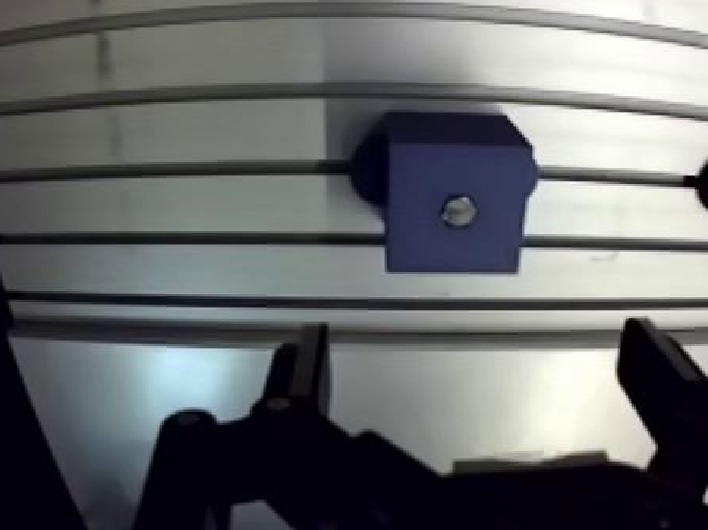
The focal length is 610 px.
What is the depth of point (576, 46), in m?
0.338
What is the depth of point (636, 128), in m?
0.362
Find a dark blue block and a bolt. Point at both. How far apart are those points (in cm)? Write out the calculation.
Dark blue block: pixel (435, 159), depth ≈ 30.3 cm
Bolt: pixel (457, 213), depth ≈ 31.5 cm
Gap in the image plane ≈ 2.9 cm
Depth gap = 31.5 − 30.3 = 1.2 cm
Total distance = √(gap in the image plane² + depth gap²) = √(2.9² + 1.2²) = 3.1 cm
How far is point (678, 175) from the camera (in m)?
0.383
